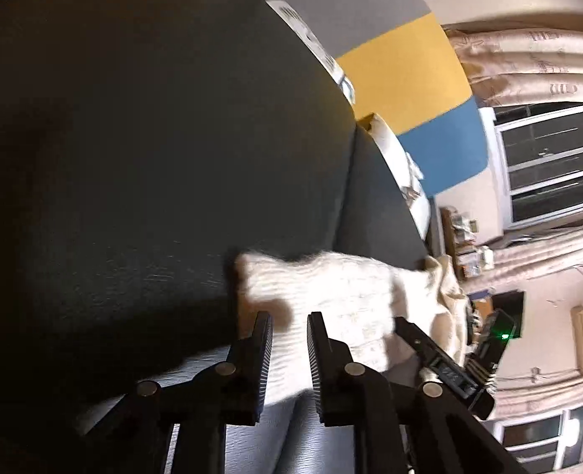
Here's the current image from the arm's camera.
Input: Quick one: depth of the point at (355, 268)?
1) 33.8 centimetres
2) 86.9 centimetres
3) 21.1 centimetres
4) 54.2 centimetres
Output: 3) 21.1 centimetres
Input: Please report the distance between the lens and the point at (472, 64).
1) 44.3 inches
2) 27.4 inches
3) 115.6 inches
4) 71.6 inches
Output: 2) 27.4 inches
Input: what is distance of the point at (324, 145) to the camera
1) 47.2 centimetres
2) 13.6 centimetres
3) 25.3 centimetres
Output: 3) 25.3 centimetres
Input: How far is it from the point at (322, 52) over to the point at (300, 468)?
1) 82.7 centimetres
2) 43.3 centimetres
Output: 1) 82.7 centimetres
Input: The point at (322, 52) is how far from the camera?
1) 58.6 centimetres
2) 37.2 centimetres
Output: 1) 58.6 centimetres
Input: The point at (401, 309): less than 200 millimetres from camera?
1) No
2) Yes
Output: 1) No
